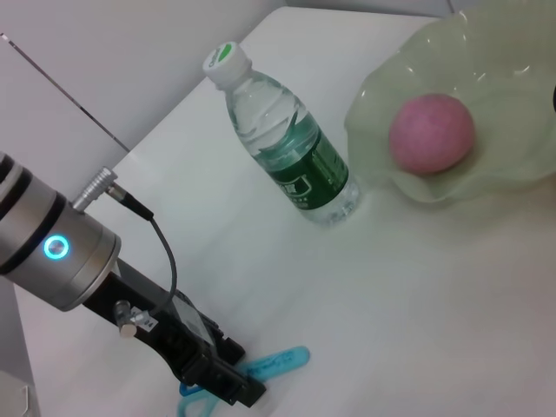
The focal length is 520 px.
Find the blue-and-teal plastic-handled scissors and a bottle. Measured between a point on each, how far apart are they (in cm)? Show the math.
Blue-and-teal plastic-handled scissors: pixel (279, 364), depth ≈ 39.5 cm
Bottle: pixel (274, 126), depth ≈ 39.6 cm
Gap across the image ≈ 17.9 cm
Depth gap = 39.6 − 39.5 = 0.1 cm
Distance = √(gap across the image² + depth gap²) = √(17.9² + 0.1²) = 17.9 cm
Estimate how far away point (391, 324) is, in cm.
37.3
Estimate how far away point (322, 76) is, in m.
0.638
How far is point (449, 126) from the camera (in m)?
0.395
